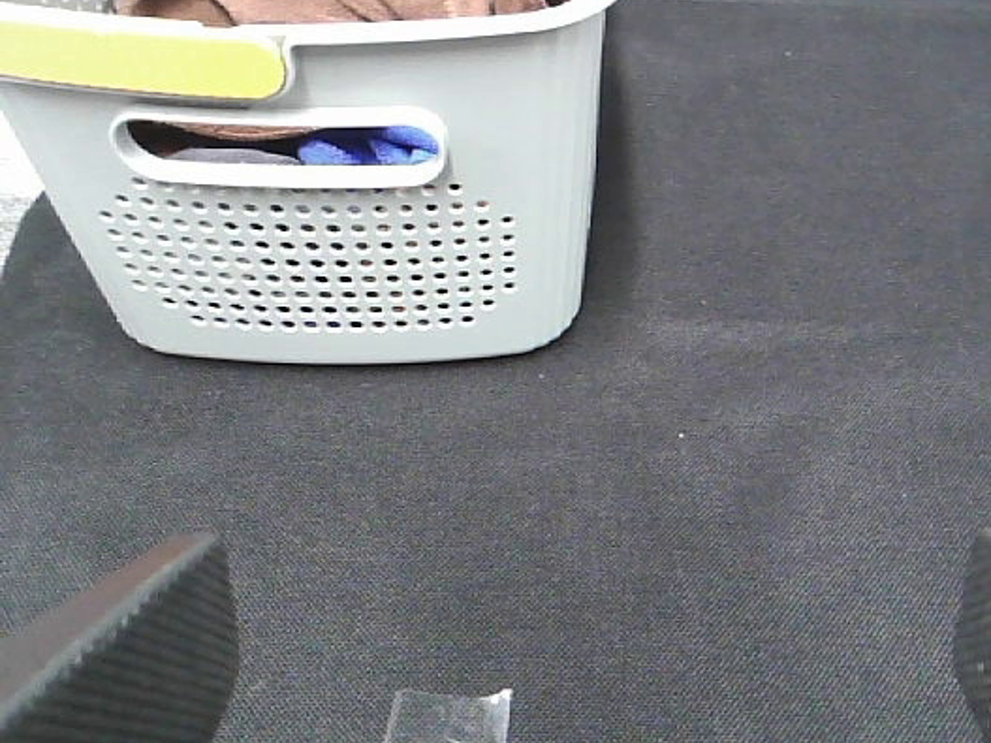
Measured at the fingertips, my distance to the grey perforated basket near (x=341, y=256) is 31.0 cm.
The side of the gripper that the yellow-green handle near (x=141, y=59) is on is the left.
